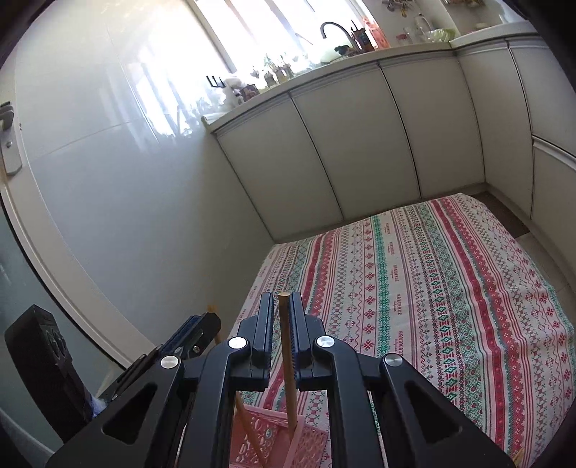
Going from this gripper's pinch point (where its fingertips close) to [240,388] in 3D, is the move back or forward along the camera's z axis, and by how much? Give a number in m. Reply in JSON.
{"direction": "back", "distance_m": 0.062}

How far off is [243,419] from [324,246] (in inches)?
16.76

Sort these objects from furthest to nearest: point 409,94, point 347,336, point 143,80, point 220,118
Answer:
point 220,118 > point 409,94 > point 143,80 > point 347,336

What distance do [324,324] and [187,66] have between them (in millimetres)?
1316

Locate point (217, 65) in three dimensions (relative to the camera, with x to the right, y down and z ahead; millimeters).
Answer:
(-442, -1225, 1107)

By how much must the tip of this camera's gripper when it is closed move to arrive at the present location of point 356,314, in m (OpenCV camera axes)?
(0.121, 0.080, 0.203)

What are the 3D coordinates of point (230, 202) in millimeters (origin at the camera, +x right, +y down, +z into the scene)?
(-224, -177, 940)

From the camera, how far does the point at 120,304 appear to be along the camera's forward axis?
41.2cm

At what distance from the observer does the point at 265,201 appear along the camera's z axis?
1.090m

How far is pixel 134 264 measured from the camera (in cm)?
48.3

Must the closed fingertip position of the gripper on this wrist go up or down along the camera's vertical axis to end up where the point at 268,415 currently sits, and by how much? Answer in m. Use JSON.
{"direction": "down", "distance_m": 0.123}

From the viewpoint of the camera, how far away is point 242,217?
99.8 cm

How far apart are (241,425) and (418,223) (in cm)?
48.3

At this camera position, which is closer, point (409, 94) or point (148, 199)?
point (148, 199)

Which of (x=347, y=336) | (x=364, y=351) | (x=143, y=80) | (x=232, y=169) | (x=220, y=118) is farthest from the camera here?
(x=232, y=169)

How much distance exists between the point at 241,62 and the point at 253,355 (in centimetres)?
179.0

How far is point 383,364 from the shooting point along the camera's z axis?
0.063m

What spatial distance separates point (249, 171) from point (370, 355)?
94.3 cm

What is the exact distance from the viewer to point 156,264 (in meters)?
0.547

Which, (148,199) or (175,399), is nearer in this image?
(175,399)

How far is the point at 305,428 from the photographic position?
0.482ft

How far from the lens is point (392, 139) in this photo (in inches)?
30.32

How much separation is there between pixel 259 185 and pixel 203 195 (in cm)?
32.5

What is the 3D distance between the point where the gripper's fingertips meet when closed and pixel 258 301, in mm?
355

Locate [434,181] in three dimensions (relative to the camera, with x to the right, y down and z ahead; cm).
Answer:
(70.6, -28.5, 81.5)

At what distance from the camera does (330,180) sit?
95.0 centimetres

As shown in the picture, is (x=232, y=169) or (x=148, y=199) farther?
(x=232, y=169)
